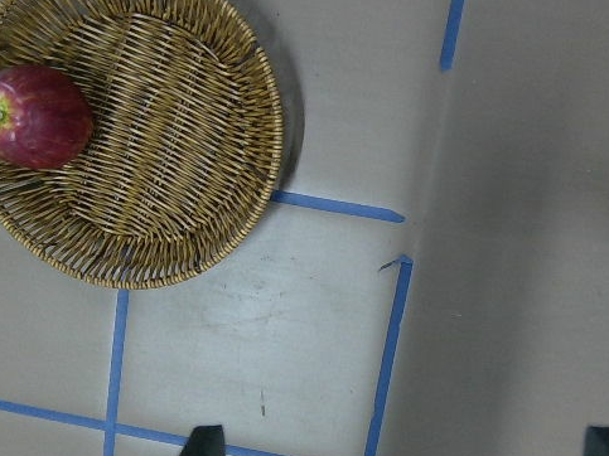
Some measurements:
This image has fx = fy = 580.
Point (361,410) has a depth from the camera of 0.51 m.
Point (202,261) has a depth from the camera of 0.47 m.
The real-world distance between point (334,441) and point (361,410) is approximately 0.04 m.
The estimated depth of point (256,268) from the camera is 0.50 m.
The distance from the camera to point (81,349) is 0.53 m.
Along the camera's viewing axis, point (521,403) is 0.49 m out.
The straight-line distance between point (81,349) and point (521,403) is 0.39 m.
